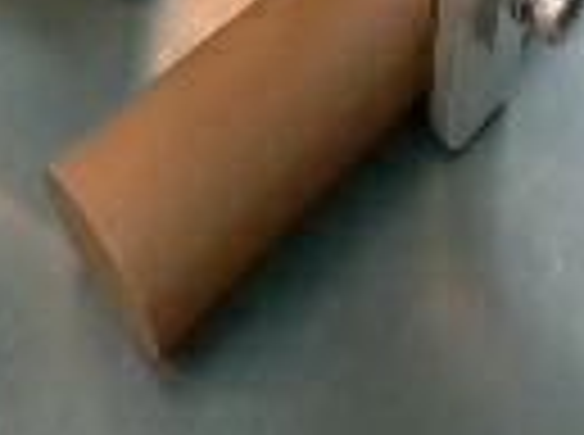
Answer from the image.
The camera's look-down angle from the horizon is 54 degrees.
